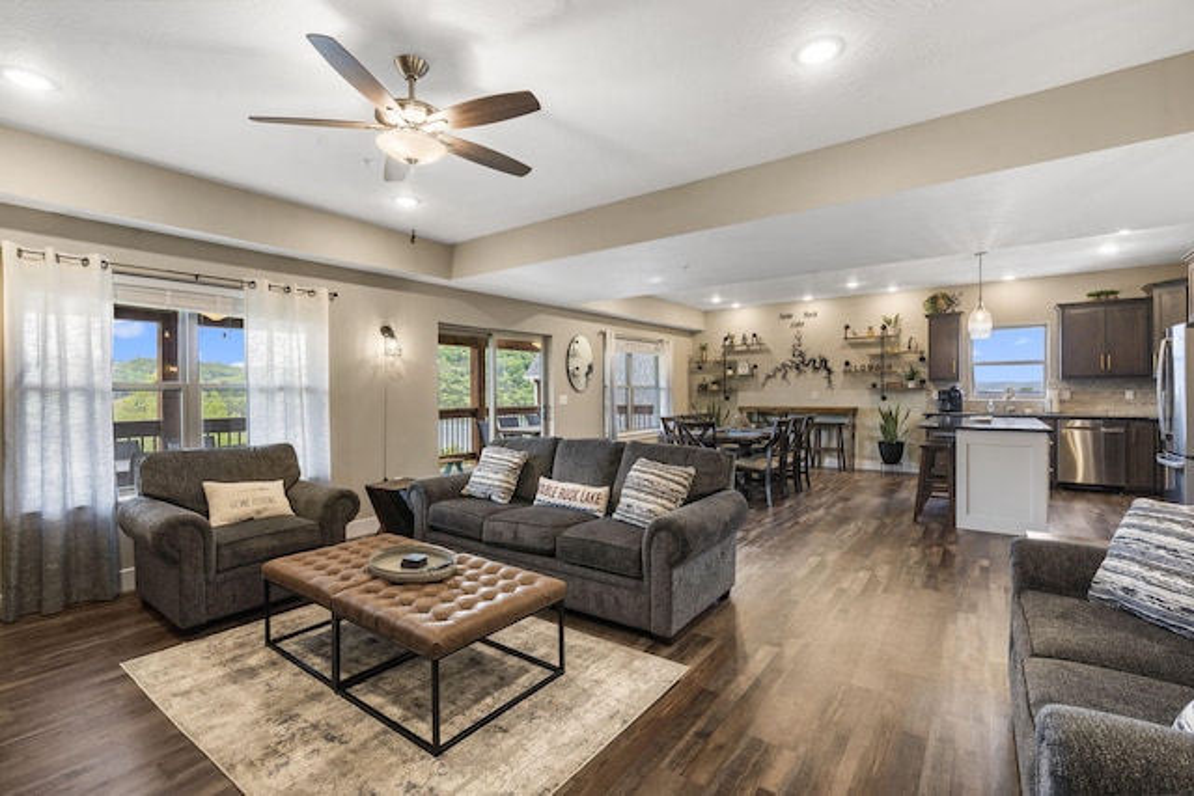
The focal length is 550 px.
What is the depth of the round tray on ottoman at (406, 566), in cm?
249.0
